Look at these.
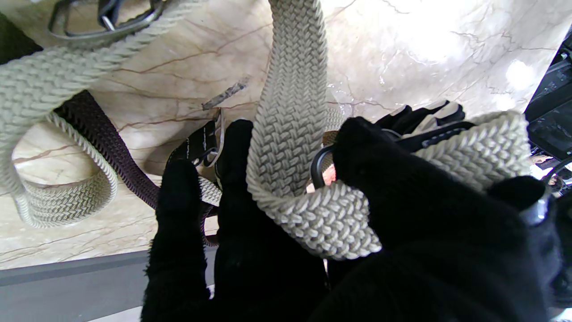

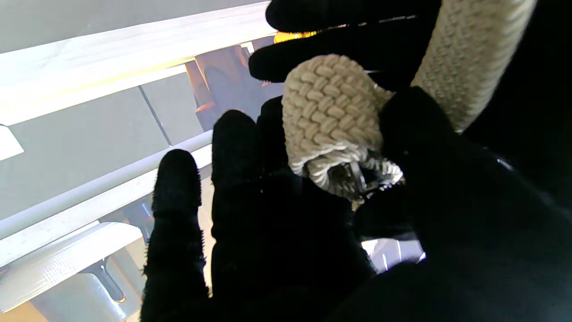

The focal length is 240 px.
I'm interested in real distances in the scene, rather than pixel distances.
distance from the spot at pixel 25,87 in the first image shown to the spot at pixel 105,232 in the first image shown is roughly 27.2 cm
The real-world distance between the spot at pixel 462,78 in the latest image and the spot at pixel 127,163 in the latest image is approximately 35.0 cm.
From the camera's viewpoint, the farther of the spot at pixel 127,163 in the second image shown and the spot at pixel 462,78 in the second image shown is the spot at pixel 127,163 in the second image shown.
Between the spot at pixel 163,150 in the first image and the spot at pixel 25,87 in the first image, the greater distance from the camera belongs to the spot at pixel 163,150 in the first image.
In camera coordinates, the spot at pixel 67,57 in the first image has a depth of 10.6 cm.
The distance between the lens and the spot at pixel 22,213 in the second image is 26.2 cm.
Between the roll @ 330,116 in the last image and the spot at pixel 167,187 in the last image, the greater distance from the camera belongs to the spot at pixel 167,187 in the last image.
